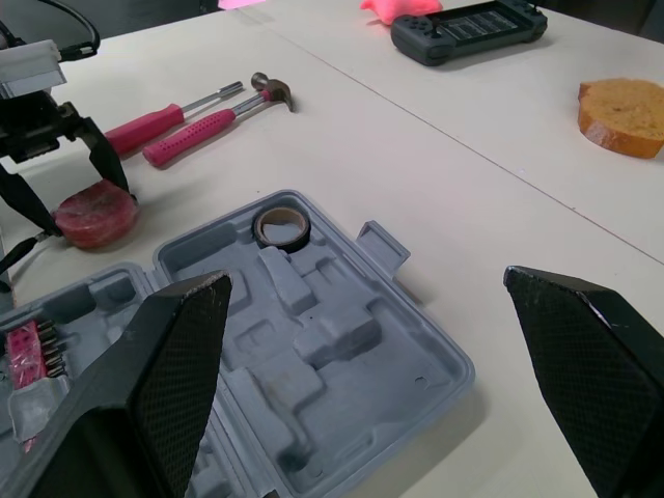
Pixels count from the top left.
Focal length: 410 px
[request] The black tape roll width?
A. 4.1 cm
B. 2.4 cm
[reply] A
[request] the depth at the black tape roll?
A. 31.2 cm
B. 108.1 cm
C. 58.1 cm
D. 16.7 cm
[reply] A
